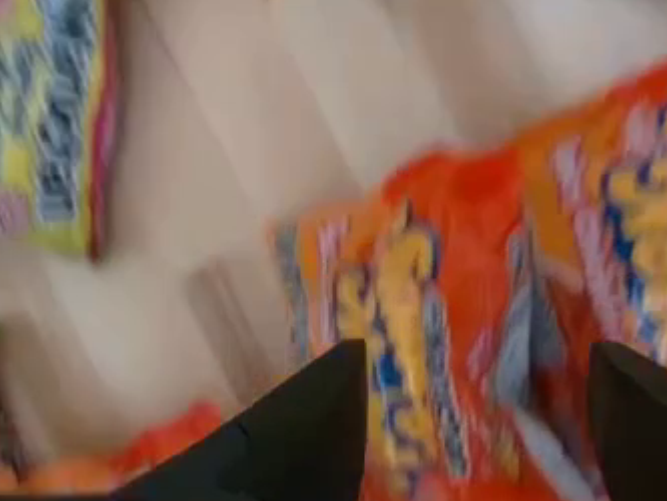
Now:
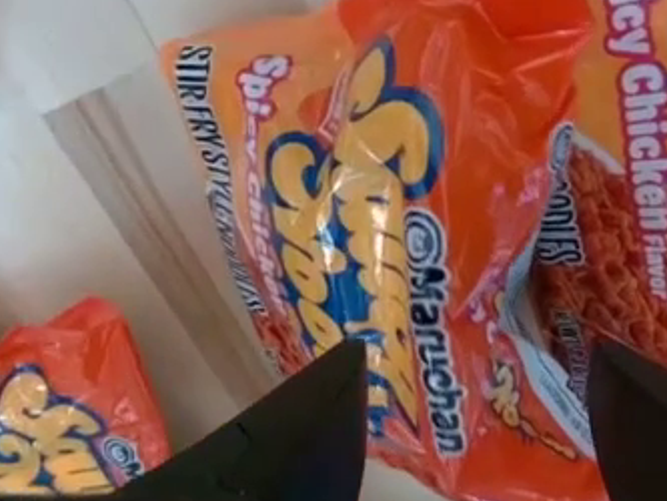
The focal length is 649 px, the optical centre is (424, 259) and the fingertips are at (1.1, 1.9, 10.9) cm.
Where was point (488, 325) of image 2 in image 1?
[482, 377]
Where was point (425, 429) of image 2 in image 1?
[442, 465]
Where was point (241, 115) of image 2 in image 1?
[317, 261]
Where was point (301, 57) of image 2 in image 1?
[357, 219]
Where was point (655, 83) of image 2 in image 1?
[594, 223]
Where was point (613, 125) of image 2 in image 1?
[571, 254]
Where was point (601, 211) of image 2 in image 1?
[573, 314]
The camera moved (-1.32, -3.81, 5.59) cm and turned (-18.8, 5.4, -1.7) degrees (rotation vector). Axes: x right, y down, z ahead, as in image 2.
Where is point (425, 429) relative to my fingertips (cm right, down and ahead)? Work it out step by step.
Match in image 1: (442, 465)
Lens distortion: small
Without the rotation = (442, 465) rotated by (18.8, -5.4, 1.7) degrees = (378, 245)
Parallax in y = 245 − 429 = -184 px
Pixels from centre = 245 − 259 = -14 px
Depth = (focal length × move down − pixels from centre × move ahead) / parallax = (649 × (-3.81) − (-14) × 5.59) / (-184) = (-2472.69 − (-78.26)) / (-184) = -2394.43 / (-184) = 13.0 cm
Right of the camera = (x − centre x) × depth / focal length = (425 − 424) × 13.0 / 649 = 0.0 cm
Down from the camera = (y − centre y) × depth / focal length = (429 − 259) × 13.0 / 649 = 3.4 cm
Offset = (right, down, depth) − fingertips = (0.0, 3.4, 13.0) − (1.1, 1.9, 10.9) = (-1.1, 1.5, 2.1) cm
Between the fingers? no
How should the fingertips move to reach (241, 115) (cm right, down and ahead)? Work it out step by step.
Match in image 1: (317, 261)
Lens distortion: small
Without the rotation = (317, 261) rotated by (18.8, -5.4, 1.7) degrees = (248, 33)
Parallax in y = 33 − 115 = -82 px
Pixels from centre = 33 − 259 = -226 px
Depth = (focal length × move down − pixels from centre × move ahead) / parallax = (649 × (-3.81) − (-226) × 5.59) / (-82) = (-2472.69 − (-1263.34)) / (-82) = -1209.35 / (-82) = 14.7 cm
Right of the camera = (x − centre x) × depth / focal length = (241 − 424) × 14.7 / 649 = -4.1 cm
Down from the camera = (y − centre y) × depth / focal length = (115 − 259) × 14.7 / 649 = -3.3 cm
Offset = (right, down, depth) − fingertips = (-4.1, -3.3, 14.7) − (1.1, 1.9, 10.9) = (-5.2, -5.2, 3.8) cm
Between the fingers? no
